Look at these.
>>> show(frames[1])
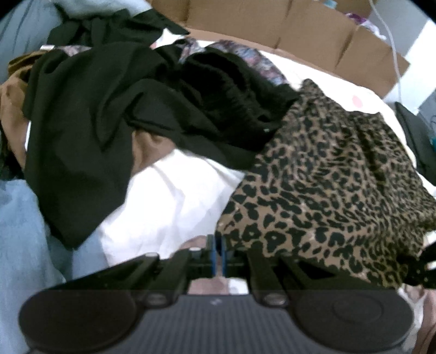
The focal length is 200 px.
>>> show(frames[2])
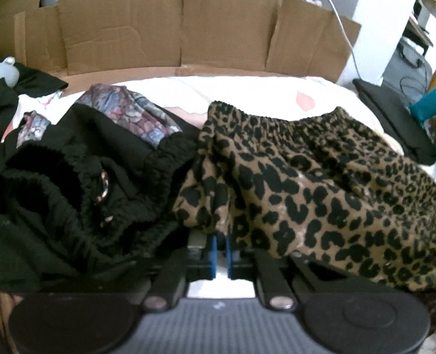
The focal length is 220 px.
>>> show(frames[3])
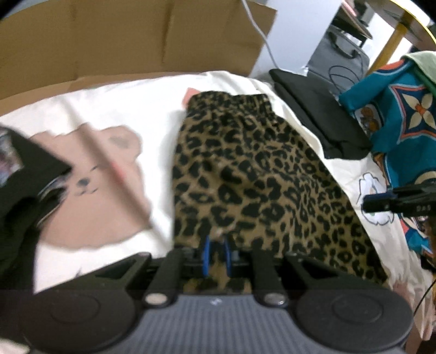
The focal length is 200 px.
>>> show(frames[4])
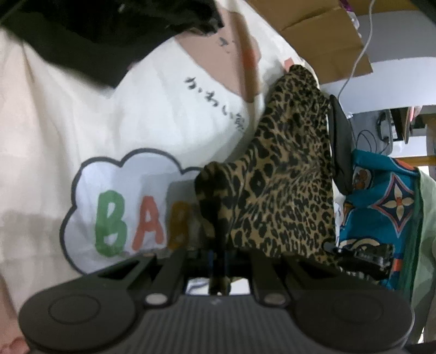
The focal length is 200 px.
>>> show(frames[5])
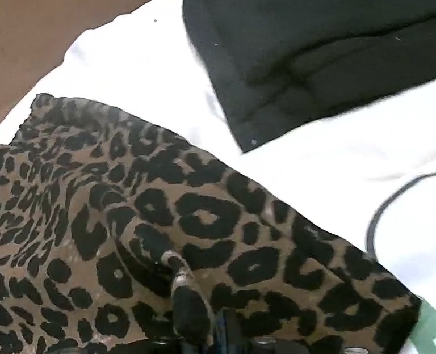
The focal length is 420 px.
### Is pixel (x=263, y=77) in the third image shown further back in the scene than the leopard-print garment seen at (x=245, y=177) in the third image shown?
Yes.

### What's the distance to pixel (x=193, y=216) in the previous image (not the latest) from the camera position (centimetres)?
19.7 centimeters.

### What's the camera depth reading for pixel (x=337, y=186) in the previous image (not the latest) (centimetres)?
53.6 centimeters.

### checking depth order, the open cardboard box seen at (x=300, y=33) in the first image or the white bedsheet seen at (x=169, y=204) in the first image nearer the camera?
The white bedsheet.

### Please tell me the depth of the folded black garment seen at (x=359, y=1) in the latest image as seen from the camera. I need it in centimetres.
23.6 centimeters.

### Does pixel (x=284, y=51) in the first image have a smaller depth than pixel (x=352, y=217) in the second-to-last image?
Yes.

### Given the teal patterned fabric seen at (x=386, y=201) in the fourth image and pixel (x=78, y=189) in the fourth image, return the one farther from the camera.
The teal patterned fabric seen at (x=386, y=201) in the fourth image.

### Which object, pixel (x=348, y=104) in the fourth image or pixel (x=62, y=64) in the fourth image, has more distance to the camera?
Pixel (x=348, y=104) in the fourth image.

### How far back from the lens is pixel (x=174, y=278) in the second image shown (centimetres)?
7.1 centimeters.

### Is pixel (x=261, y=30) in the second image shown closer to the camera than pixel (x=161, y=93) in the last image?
No.

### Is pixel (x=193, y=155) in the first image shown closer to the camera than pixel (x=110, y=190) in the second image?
No.

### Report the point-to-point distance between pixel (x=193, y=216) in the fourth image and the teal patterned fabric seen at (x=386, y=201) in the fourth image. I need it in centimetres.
68.9 centimeters.

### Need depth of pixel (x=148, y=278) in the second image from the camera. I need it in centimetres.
7.2 centimeters.

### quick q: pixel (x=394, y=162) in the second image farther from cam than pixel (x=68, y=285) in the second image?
Yes.

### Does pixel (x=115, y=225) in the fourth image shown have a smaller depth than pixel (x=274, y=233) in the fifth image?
Yes.

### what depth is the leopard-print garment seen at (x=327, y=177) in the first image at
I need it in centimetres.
28.8 centimeters.

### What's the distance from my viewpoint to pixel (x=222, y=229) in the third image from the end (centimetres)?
21.0 centimeters.

